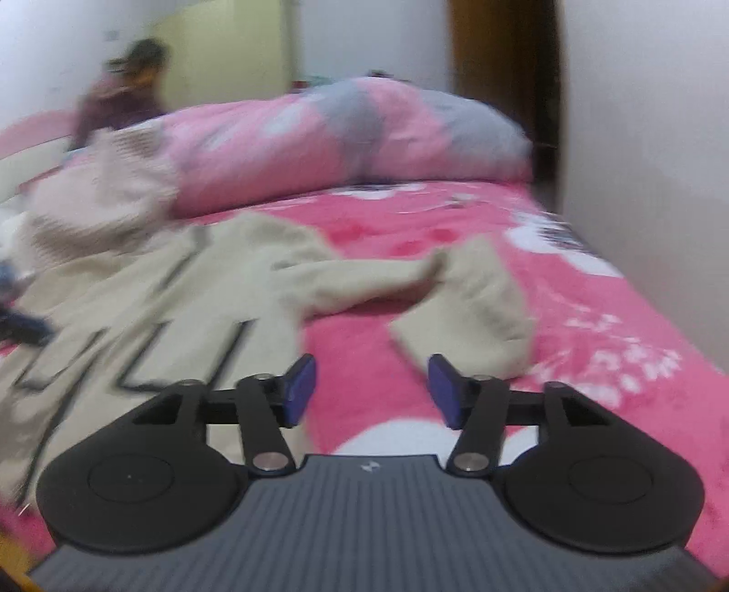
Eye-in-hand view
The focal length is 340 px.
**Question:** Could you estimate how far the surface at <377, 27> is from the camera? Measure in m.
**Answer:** 1.917 metres.

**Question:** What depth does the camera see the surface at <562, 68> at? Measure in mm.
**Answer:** 1358 millimetres.

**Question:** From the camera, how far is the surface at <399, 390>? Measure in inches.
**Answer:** 9.8 inches.

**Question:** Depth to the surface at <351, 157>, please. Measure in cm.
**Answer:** 73.5 centimetres.

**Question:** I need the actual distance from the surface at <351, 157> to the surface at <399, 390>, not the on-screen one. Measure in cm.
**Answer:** 61.0 centimetres.

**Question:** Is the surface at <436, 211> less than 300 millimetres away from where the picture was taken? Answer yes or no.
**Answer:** No.

